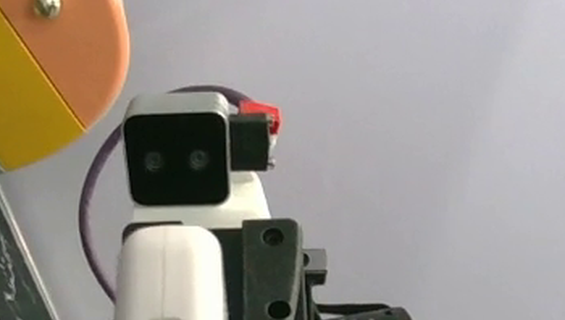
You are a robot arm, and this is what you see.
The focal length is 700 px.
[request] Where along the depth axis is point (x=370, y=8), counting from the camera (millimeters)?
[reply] 784 mm
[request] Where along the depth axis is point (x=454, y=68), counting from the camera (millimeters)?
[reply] 777 mm
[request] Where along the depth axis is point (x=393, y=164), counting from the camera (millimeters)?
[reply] 787 mm
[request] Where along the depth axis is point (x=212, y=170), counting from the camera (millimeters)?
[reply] 283 mm
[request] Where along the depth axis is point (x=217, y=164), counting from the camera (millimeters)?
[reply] 283 mm
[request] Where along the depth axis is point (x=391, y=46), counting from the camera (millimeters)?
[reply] 783 mm
